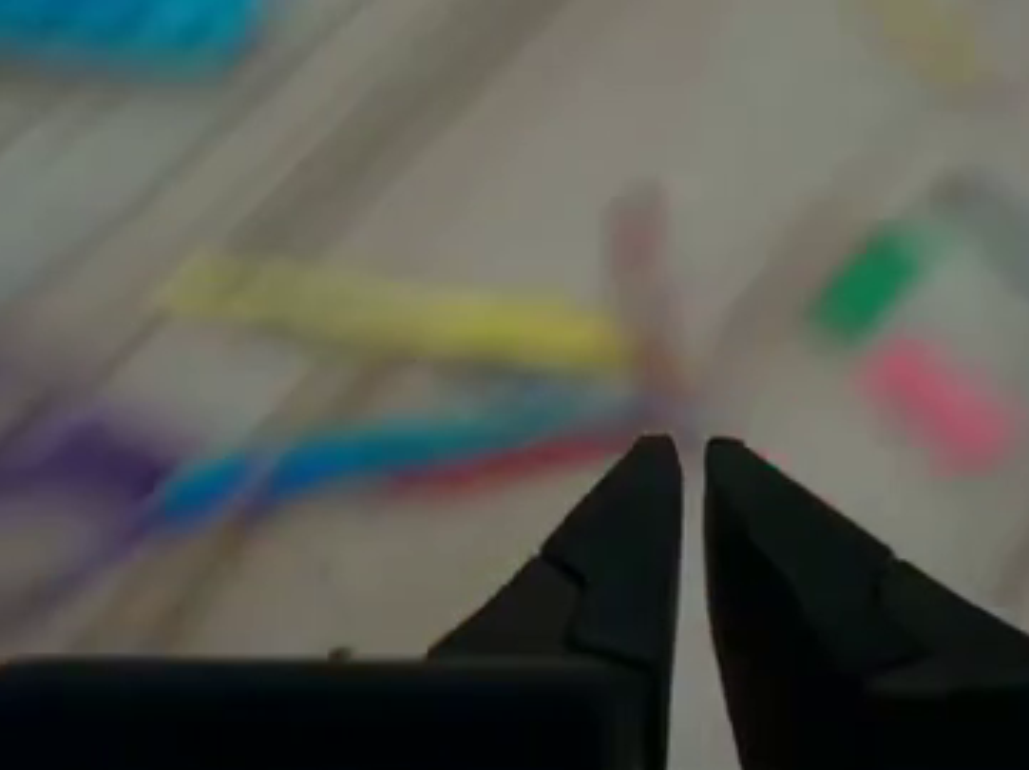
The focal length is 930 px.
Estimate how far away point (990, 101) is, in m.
0.34
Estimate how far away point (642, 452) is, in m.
0.10
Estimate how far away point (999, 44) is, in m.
0.35
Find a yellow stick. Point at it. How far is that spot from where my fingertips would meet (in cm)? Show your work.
Where the fingertips would meet: pixel (701, 492), depth ≈ 11.0 cm
Yellow stick: pixel (397, 320), depth ≈ 28.1 cm
Forward = object depth - fingertip depth = 28.1 - 11.0 = 17.1 cm
Right of the fingertips ≈ -7.6 cm
Down from the fingertips ≈ -2.2 cm
Total distance = √(forward² + right² + down²) = √(17.1² + (-7.6)² + (-2.2)²) = 18.8 cm
